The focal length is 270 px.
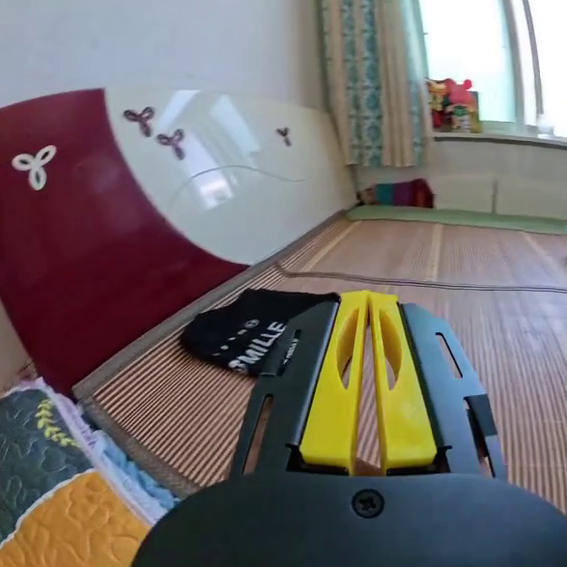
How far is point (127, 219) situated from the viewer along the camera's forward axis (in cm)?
70.8

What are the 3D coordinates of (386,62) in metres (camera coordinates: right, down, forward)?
(0.626, -1.628, 1.505)

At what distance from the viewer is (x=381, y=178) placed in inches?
79.94

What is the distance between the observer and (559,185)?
4.105 feet

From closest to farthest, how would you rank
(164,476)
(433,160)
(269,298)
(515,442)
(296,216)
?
(515,442), (164,476), (269,298), (296,216), (433,160)

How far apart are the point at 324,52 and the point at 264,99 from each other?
1.196 metres

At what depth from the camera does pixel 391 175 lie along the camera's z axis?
77.83 inches

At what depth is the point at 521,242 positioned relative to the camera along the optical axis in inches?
42.40

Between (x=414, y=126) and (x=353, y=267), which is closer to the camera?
(x=353, y=267)

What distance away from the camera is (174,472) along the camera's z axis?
448 millimetres

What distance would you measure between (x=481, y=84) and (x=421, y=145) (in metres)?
0.901

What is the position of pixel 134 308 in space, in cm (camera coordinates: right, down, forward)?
(-42.7, 6.5, 73.4)

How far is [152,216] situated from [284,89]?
1.196 metres

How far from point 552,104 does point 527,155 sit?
0.710 m

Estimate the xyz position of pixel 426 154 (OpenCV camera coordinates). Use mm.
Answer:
(1016, -1002, 1720)

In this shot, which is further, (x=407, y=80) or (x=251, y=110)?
(x=407, y=80)

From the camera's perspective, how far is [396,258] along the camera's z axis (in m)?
1.148

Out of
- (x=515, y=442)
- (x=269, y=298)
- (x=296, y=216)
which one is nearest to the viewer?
(x=515, y=442)

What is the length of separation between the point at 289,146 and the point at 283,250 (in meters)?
0.587

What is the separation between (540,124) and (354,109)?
151.9 centimetres

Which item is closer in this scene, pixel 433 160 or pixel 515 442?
pixel 515 442

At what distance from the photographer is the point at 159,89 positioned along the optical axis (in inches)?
30.45

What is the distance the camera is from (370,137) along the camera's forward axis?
1826 mm
